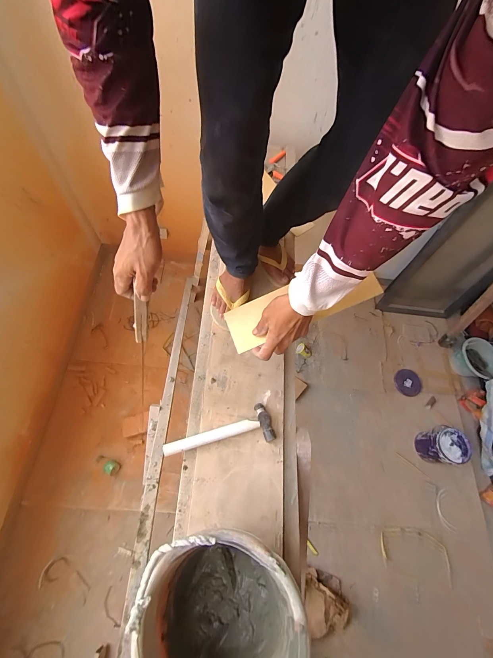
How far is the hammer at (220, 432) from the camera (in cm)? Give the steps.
Edges: (163, 456), (267, 410)
True size parallel to the image plane ~ 26.5 cm
Size in the image = sqrt((267 - 163)**2 + (456 - 410)**2) = 114 px
Focal length ~ 280 px
Distance from the camera = focal length * true size / size in the image = 280 * 26.5 / 114 = 65.1 cm
